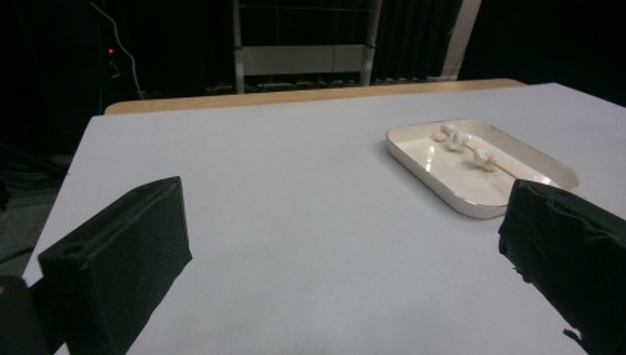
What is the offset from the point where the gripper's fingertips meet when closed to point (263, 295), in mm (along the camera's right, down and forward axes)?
(-40, 65, 84)

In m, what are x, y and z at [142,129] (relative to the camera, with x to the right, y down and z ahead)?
(-0.194, -0.055, 0.363)

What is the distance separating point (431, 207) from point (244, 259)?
166mm

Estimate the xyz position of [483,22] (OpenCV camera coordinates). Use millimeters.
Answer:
(687, -625, 1283)

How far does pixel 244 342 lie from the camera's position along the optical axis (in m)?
0.173

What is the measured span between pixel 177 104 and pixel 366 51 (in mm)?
1600

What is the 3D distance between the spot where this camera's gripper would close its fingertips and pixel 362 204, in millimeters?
170

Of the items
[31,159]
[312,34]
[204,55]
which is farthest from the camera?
[312,34]

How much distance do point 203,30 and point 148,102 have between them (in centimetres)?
129.2

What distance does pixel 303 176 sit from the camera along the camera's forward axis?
308 mm

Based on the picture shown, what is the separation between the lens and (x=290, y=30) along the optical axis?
1730mm

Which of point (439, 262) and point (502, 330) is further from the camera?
point (439, 262)

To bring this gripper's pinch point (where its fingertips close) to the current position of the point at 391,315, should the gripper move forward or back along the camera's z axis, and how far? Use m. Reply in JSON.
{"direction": "forward", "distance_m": 0.079}

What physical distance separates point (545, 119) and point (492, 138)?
0.161m

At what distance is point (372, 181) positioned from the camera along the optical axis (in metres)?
0.310

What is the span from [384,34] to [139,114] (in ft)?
7.010

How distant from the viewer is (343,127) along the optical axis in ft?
1.322

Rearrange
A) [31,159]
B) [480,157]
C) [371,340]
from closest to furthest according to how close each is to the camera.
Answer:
[371,340]
[480,157]
[31,159]

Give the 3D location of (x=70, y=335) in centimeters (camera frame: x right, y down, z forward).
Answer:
(-4.4, 2.9, 5.8)

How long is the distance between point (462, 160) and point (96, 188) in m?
0.359

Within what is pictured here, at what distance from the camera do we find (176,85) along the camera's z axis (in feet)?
5.520

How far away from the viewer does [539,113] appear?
1.627 ft

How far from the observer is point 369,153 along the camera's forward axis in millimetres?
356

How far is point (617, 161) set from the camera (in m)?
0.379

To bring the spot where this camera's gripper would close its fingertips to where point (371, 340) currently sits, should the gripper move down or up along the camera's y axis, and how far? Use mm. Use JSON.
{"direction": "down", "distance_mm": 84}

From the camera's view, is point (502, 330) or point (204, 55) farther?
point (204, 55)

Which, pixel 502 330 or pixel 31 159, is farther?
pixel 31 159
